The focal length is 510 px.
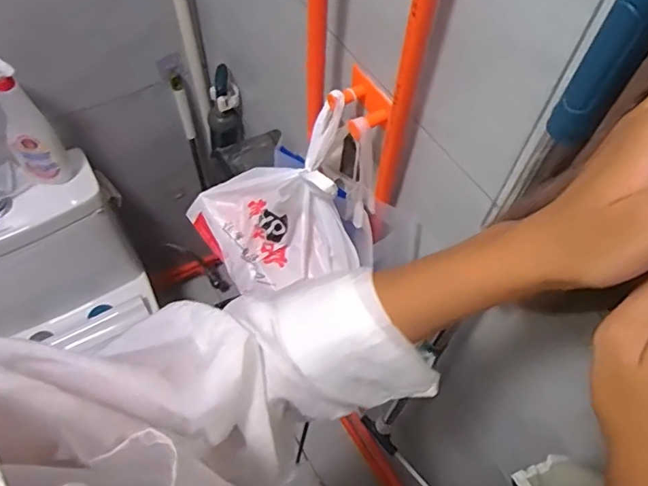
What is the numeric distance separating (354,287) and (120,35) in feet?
2.784

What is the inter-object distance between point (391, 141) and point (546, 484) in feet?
1.277

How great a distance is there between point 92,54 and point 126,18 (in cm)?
9.6

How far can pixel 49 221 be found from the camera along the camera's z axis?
1.019 m

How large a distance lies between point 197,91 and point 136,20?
235 millimetres

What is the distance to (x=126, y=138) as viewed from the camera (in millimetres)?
1190

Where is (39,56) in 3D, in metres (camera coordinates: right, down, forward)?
(-0.504, -0.331, 0.907)

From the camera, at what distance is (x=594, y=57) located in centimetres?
28.6

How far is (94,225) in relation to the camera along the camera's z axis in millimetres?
1085

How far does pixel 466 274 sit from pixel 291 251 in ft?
1.232

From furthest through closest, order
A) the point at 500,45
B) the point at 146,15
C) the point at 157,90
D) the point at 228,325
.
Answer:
the point at 157,90 > the point at 146,15 > the point at 500,45 > the point at 228,325

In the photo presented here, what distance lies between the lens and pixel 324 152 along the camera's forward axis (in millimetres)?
620

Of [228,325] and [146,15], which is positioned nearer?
[228,325]

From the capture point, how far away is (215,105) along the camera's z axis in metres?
1.028

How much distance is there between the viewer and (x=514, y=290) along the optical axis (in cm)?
27.2

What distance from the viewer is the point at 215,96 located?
1.019 meters

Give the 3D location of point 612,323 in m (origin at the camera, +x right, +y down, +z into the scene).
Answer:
(0.140, 0.039, 0.250)

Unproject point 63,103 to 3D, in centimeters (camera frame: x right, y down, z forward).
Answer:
(-52.1, -27.9, 102.5)

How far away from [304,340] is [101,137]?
1007 mm

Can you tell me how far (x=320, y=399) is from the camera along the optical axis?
34.8cm

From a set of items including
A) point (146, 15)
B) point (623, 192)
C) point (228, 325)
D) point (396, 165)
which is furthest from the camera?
point (146, 15)

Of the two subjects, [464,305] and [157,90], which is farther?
[157,90]

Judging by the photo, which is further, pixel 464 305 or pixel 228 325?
pixel 228 325
